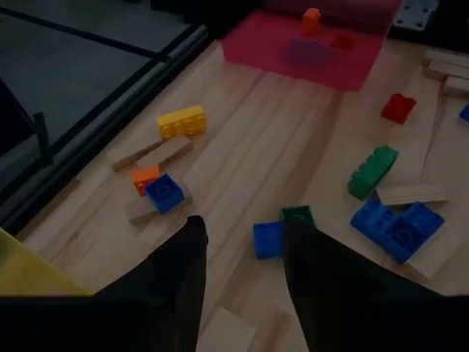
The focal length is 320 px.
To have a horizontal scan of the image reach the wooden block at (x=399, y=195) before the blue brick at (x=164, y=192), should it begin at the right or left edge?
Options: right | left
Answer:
right
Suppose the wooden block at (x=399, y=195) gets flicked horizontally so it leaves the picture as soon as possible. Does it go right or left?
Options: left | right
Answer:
right
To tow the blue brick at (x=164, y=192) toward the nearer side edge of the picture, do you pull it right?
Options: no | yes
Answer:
no
